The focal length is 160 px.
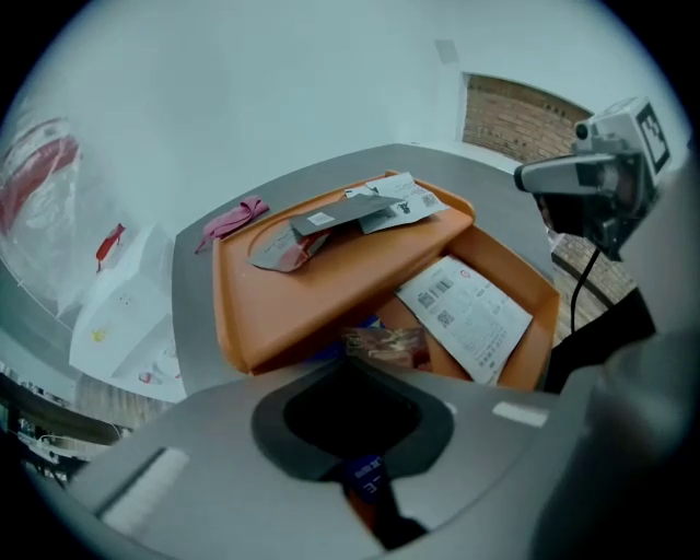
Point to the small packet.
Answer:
(383, 347)

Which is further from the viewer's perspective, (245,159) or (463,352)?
(245,159)

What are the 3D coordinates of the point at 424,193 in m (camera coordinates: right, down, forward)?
(0.077, -0.082, 0.141)

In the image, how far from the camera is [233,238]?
153 mm

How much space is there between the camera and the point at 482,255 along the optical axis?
5.99 inches

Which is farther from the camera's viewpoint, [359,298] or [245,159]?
[245,159]

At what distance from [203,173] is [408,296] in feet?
1.960

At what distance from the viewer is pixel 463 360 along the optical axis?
113 mm

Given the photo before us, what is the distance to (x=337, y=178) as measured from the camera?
42.9cm

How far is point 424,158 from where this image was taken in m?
0.546

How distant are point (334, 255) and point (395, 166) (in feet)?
1.704

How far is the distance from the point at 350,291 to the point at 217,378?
175 mm

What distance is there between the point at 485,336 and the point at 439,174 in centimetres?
49.9

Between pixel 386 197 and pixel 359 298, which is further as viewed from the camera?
pixel 386 197

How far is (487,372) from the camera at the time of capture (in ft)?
0.335

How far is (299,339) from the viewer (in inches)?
3.56

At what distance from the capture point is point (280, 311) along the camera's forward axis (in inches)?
3.93

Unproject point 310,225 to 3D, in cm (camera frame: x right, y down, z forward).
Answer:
(-2.9, -4.3, 13.2)
